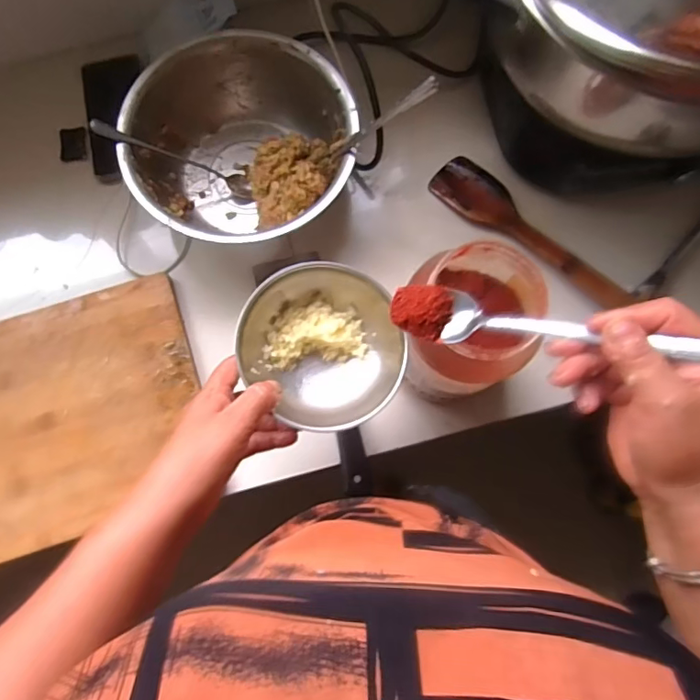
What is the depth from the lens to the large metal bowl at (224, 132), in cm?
58.8
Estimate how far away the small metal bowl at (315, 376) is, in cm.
43.1
